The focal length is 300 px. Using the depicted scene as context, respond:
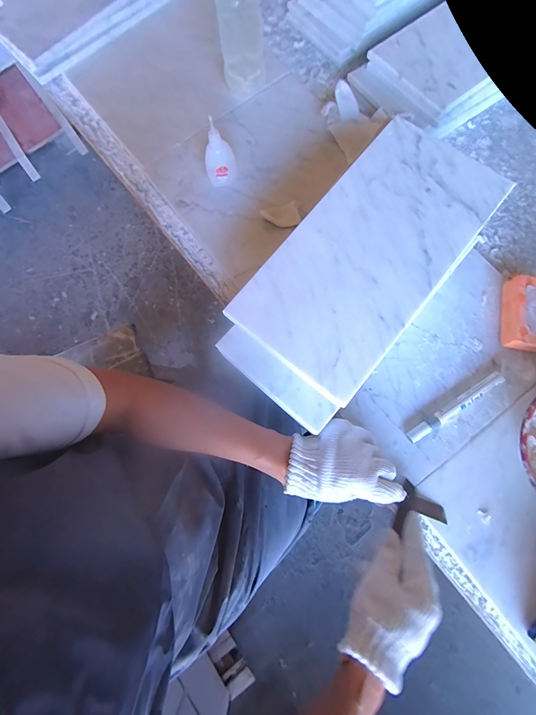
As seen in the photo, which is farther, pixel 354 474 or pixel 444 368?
pixel 444 368

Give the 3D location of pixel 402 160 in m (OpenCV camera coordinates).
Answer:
(0.149, -0.218, 0.335)

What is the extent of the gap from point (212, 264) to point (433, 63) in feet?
1.46

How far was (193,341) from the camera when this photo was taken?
126.1 centimetres

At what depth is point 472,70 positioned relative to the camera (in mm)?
448

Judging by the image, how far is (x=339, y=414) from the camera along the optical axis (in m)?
0.36

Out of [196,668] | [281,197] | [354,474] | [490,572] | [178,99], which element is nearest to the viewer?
[354,474]

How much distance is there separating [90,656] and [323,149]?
609 mm

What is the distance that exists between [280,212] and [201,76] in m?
0.30

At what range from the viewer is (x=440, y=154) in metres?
0.33

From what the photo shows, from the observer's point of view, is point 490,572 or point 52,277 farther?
point 52,277

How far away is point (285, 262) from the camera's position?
0.31m

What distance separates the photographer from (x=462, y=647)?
1.06 metres

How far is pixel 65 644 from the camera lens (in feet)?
0.47

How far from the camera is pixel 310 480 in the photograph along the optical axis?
32.8 centimetres

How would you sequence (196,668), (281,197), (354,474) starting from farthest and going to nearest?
(196,668) > (281,197) > (354,474)

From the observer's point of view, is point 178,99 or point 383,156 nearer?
point 383,156

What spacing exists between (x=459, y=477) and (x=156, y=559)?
1.148ft

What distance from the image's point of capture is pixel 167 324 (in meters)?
1.30

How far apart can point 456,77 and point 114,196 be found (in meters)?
1.42

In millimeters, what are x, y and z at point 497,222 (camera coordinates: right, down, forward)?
(350, -206, 460)

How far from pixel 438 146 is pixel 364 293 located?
198mm

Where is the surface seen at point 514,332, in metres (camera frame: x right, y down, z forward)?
(0.314, -0.031, 0.384)
